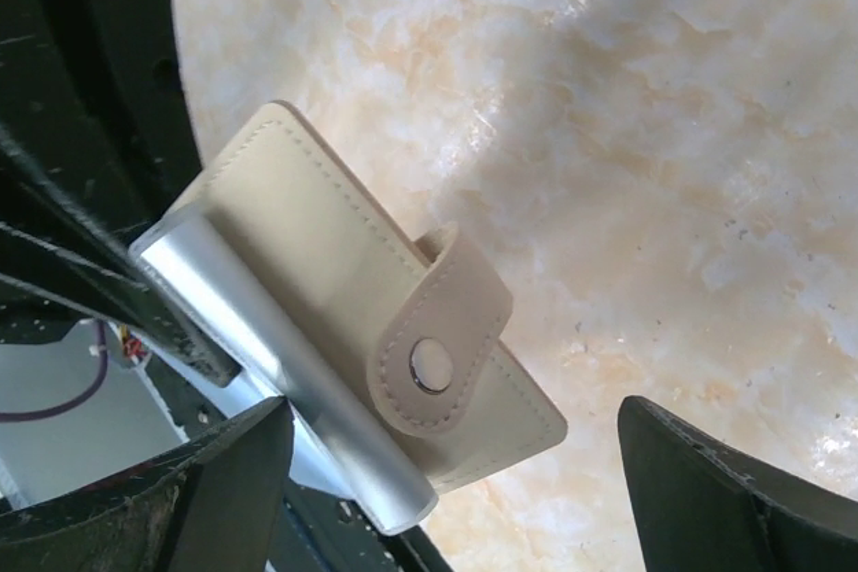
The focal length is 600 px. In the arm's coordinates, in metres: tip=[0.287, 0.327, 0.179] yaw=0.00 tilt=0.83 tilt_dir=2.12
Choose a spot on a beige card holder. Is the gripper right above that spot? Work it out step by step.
Beige card holder: at (396, 302)
Spot straight below the gripper: (455, 408)
Error right in the image ≈ -0.006 m
Error up in the image ≈ 0.029 m
Image right, in the arm's axes = (cos(yaw), sin(yaw)) = (cos(0.00), sin(0.00)) = (1.000, 0.000)
Image up, in the arm's axes = (-sin(yaw), cos(yaw)) = (0.000, 1.000)
Move = error right × image right + error up × image up = -0.006 × (1.000, 0.000) + 0.029 × (0.000, 1.000) = (-0.006, 0.029) m
Target = tip + move = (0.287, 0.327) + (-0.006, 0.029) = (0.281, 0.356) m
Length of the move = √((-0.006)² + 0.029²) = 0.030 m
Lined up (within 0.02 m)? 0.030 ≥ 0.02, so no
